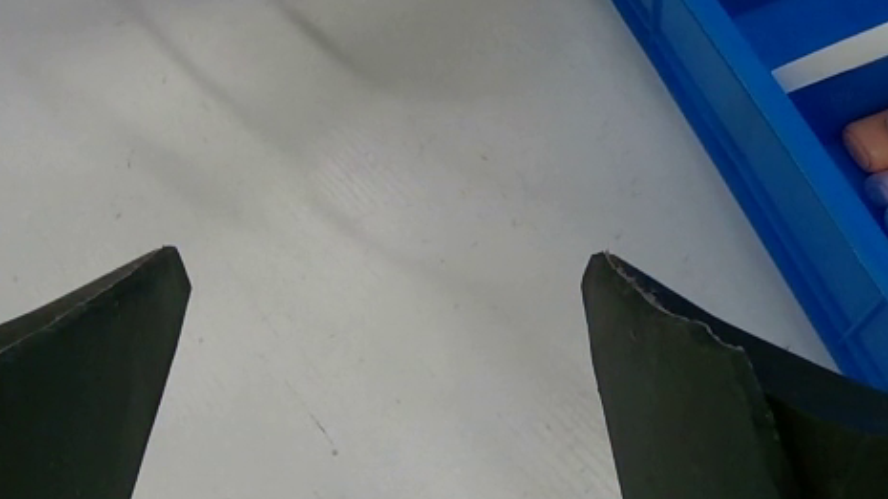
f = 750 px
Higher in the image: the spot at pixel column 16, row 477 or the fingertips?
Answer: the fingertips
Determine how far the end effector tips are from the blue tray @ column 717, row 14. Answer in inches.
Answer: 7.8
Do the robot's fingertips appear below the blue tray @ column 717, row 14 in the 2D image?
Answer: yes
